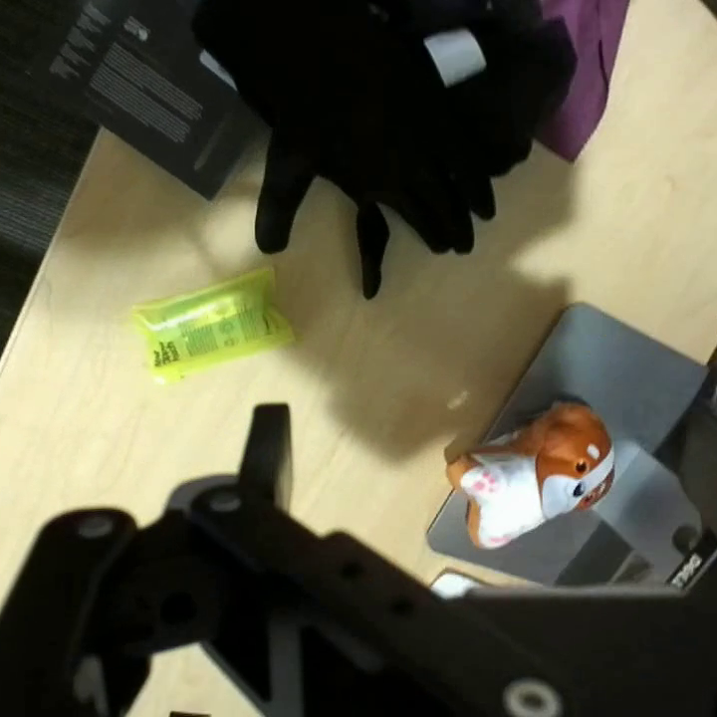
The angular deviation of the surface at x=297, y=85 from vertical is 73 deg.
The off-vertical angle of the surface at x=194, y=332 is 78 deg.
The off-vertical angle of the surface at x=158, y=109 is 83 deg.
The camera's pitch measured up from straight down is 27 deg.
